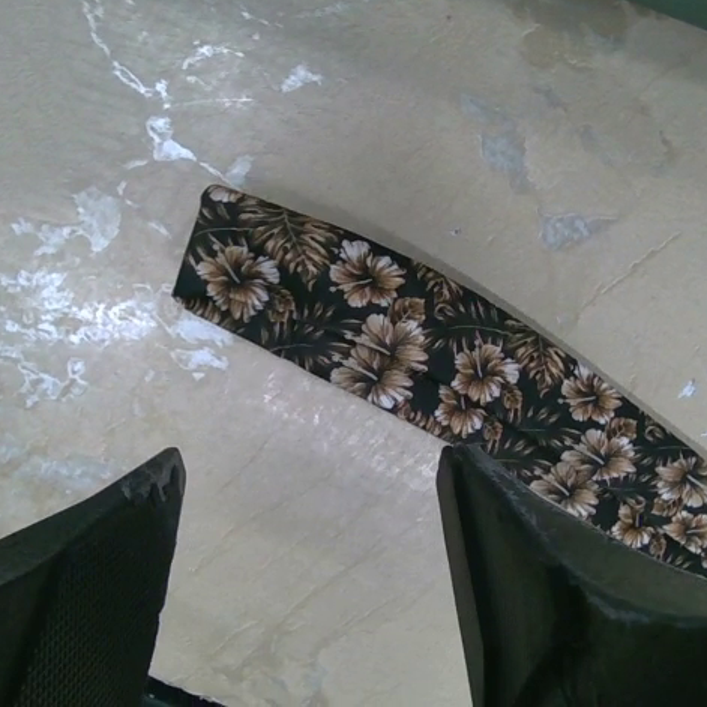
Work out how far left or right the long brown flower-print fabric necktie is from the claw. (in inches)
Left: 0.3 inches
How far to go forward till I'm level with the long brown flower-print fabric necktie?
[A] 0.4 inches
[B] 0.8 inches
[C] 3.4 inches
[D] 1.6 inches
[C] 3.4 inches
